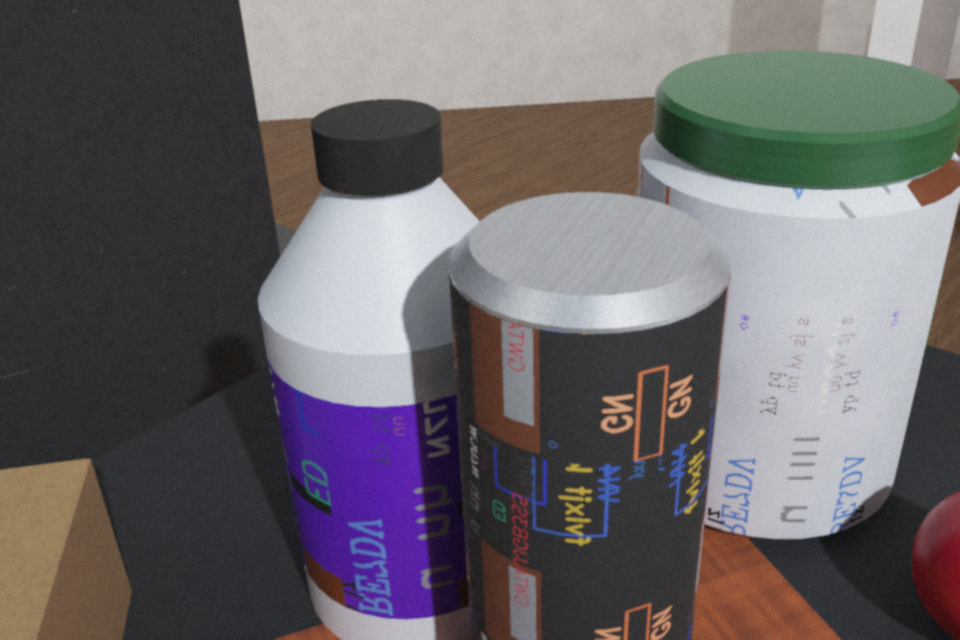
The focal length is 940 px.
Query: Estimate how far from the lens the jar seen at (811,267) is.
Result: 24.1 cm
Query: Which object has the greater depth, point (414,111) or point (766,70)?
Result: point (766,70)
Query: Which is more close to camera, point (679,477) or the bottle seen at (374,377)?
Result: point (679,477)
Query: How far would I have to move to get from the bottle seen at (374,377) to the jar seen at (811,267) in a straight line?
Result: 11.5 cm
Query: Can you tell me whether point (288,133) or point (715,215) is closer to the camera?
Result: point (715,215)
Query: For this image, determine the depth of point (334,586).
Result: 25.6 cm
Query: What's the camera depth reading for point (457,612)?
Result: 25.6 cm
